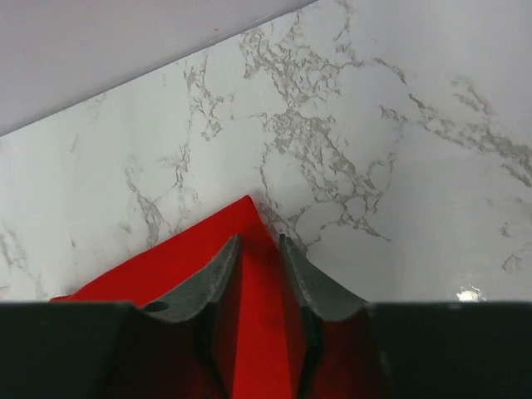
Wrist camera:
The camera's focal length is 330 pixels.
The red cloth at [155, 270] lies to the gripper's left.
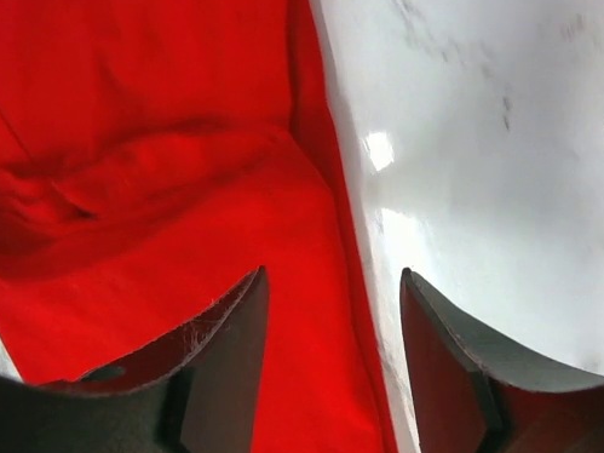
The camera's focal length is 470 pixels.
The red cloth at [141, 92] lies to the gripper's left.
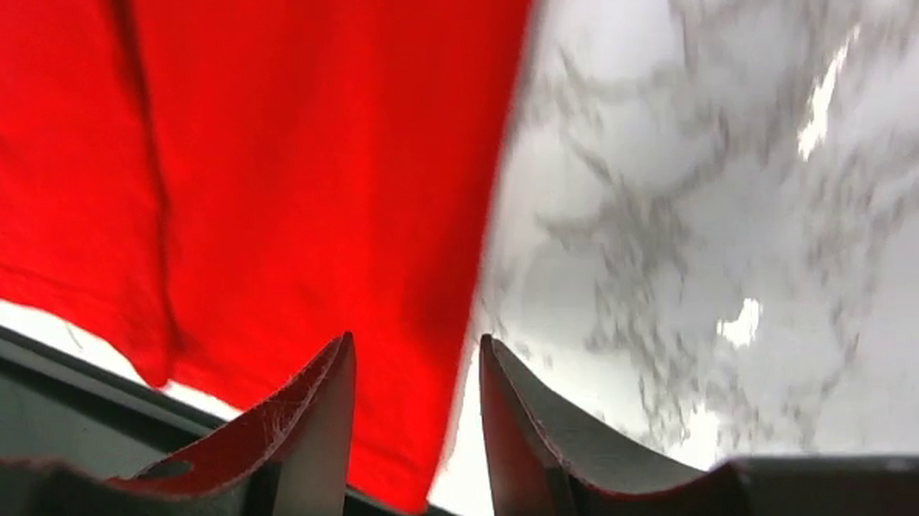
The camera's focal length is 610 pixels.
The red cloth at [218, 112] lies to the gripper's left.
